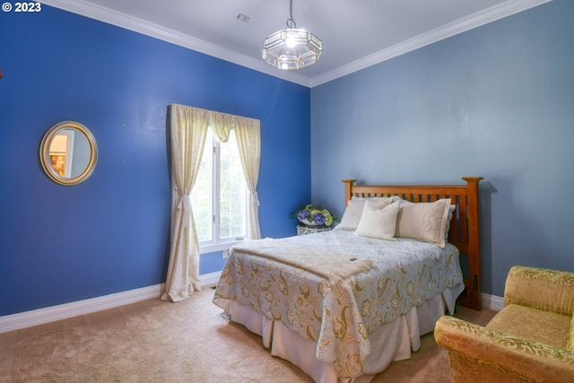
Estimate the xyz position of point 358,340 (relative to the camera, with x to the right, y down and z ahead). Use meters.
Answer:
(0.41, 0.85, 1.65)

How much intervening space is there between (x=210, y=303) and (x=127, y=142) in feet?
6.30

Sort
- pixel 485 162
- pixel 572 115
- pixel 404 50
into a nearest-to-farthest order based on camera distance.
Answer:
pixel 572 115
pixel 485 162
pixel 404 50

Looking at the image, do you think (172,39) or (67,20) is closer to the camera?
(67,20)

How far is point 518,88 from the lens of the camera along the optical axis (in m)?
2.78

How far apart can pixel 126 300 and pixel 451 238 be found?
11.5 ft

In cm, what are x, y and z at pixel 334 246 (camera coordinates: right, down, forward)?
(42, 49, 260)

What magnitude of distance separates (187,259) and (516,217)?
339 cm

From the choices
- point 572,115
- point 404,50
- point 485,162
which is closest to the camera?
point 572,115

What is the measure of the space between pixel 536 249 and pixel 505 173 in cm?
75

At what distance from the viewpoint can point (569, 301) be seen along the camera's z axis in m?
1.74

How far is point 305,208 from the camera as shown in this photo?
14.9 ft

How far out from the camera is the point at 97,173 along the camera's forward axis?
2.89 m

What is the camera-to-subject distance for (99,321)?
265cm

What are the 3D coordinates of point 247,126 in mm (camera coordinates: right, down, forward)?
(-531, -879, 3955)

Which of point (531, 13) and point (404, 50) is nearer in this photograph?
point (531, 13)

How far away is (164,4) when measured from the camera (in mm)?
2801

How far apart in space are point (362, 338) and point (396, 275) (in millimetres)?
606

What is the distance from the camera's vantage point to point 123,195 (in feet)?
9.98

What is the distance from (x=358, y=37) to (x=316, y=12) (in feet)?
2.52

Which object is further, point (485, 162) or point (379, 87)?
point (379, 87)

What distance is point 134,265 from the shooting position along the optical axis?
3109 millimetres

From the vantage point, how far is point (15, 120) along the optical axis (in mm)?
2512
